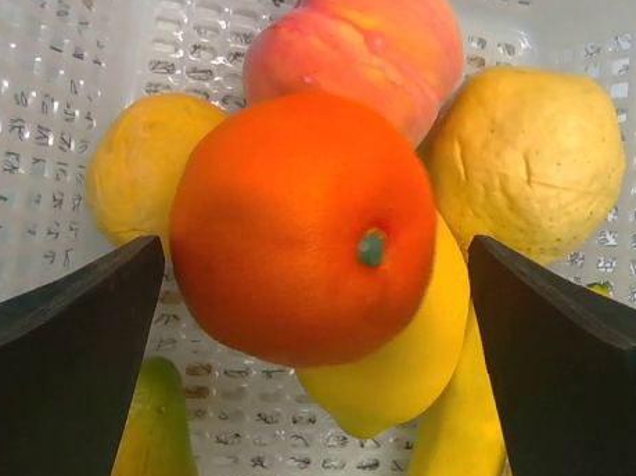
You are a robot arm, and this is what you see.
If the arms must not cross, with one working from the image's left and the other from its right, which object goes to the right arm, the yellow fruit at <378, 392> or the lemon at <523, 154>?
the lemon
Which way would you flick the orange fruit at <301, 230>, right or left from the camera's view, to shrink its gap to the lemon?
right
